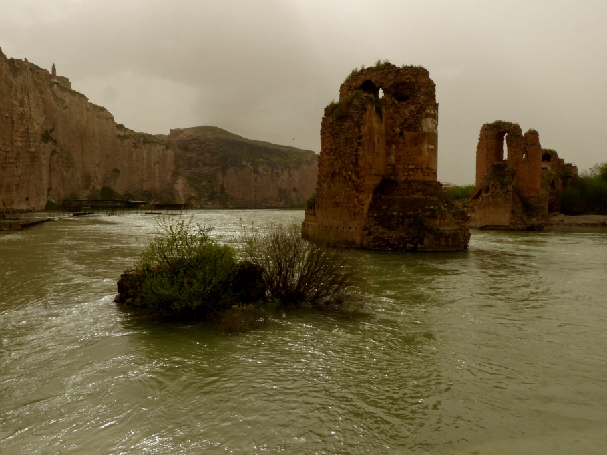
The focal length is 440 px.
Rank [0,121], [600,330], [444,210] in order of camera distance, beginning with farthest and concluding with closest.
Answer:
[0,121] > [444,210] > [600,330]

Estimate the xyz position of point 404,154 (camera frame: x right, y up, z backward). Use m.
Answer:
(4.15, 2.97, -17.73)

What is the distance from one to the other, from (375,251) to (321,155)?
16.0 ft

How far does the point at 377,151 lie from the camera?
17276 millimetres

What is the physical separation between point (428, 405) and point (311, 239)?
435 centimetres

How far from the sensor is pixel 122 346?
221 inches

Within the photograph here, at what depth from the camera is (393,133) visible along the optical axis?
17928 millimetres

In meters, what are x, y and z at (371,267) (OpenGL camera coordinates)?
(1.95, -1.14, -12.56)

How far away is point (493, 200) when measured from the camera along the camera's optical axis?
2948 cm

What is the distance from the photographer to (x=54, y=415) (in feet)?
12.7

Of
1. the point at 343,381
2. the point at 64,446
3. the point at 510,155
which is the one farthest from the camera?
the point at 510,155

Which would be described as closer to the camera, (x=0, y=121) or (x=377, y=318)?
(x=377, y=318)

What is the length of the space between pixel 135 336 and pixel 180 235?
1.99 metres

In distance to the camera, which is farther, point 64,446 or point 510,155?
point 510,155

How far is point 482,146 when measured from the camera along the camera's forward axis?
31.0 m

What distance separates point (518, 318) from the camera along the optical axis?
282 inches

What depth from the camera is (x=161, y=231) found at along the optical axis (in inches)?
962

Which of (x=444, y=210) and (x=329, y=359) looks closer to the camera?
(x=329, y=359)

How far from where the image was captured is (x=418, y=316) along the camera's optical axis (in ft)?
24.0

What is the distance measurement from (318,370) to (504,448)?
2113 mm

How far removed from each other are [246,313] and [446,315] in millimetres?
3371

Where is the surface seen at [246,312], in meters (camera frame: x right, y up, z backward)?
(-0.87, -1.31, -6.71)

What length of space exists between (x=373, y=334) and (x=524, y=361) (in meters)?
1.97
